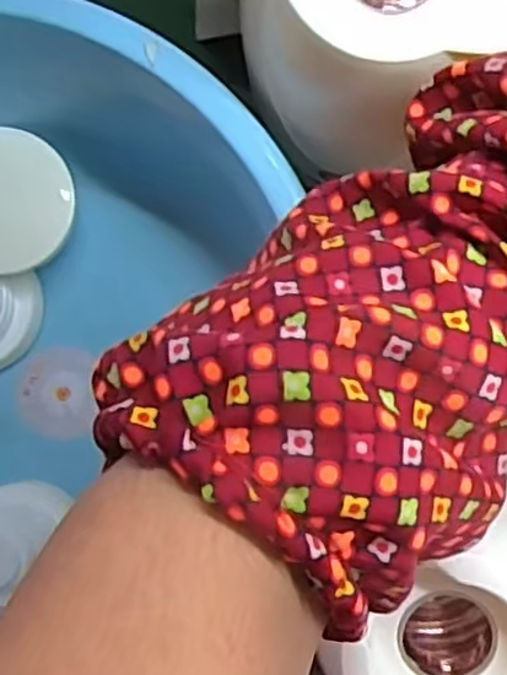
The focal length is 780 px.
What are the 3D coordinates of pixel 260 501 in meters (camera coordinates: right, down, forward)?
(0.002, 0.042, 0.192)

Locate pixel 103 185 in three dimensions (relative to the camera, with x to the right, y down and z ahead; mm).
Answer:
(-88, -89, 495)

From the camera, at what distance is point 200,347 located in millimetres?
207

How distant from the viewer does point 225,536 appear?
19.5 cm

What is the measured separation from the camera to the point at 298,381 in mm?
194

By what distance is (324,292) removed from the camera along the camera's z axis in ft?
0.74

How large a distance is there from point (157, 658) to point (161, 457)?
50mm

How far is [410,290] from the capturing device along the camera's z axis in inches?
8.81

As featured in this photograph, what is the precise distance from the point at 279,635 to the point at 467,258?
12.2cm

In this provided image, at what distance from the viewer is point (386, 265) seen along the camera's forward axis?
0.23 metres

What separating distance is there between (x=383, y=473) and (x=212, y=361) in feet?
0.17

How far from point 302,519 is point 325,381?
36 mm

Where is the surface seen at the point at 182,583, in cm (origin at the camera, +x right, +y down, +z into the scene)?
(-1.7, 6.0, 18.7)

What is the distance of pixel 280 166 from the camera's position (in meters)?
0.37

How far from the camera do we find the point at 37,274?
0.49 metres

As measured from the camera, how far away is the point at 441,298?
218mm
